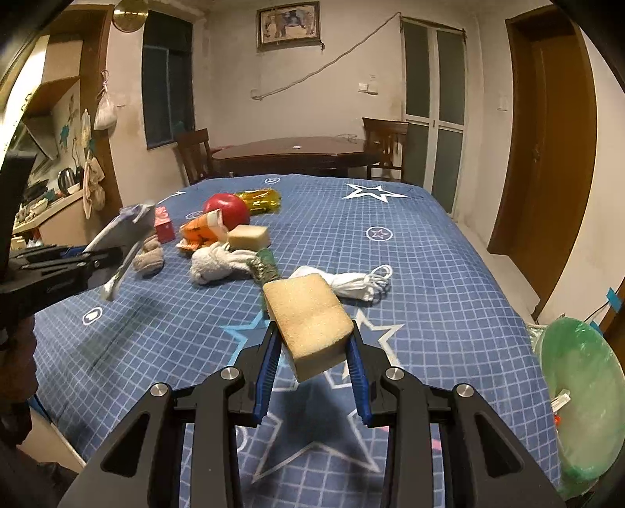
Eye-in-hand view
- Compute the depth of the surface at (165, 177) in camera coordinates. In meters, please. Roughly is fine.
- 1.61 meters.
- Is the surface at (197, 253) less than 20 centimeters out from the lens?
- No.
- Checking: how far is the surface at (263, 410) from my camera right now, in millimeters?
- 64 millimeters.
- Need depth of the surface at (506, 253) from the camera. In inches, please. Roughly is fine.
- 66 inches.
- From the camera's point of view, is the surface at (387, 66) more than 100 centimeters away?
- Yes.
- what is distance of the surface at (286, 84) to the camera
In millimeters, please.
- 1864 millimeters.
